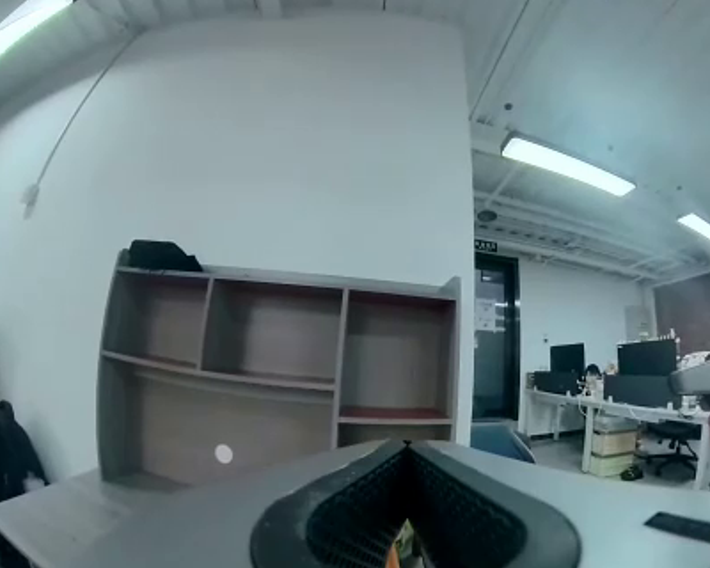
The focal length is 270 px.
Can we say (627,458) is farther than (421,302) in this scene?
Yes

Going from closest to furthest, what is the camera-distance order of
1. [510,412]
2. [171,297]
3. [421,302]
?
[421,302] → [171,297] → [510,412]

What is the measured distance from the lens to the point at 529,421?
288.3 cm

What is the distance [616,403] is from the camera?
4.928ft

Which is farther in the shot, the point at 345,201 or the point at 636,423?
the point at 636,423

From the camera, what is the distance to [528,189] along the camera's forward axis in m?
2.32

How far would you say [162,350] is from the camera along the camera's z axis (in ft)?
2.25

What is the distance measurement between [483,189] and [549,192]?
72.1 centimetres

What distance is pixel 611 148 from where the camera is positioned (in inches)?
59.95

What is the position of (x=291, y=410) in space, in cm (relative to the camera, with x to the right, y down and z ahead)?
(-17.0, 32.1, 64.5)

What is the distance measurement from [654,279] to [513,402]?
3686mm

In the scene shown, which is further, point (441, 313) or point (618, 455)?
point (618, 455)

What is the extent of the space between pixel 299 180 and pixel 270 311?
0.41 meters

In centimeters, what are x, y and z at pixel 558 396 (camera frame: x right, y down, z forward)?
(227.6, 128.2, 231.9)

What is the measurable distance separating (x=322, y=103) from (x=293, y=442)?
110.6 centimetres

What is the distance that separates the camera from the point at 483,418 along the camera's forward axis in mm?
3095

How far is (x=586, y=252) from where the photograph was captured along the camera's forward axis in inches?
124.72

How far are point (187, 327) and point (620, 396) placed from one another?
2977 mm

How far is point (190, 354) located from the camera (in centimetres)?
68.4

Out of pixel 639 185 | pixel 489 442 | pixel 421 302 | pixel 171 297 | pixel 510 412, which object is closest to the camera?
pixel 421 302

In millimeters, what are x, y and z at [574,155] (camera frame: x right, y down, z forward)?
(1425, -916, 1343)

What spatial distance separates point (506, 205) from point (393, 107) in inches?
84.49

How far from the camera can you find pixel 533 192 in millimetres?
2345
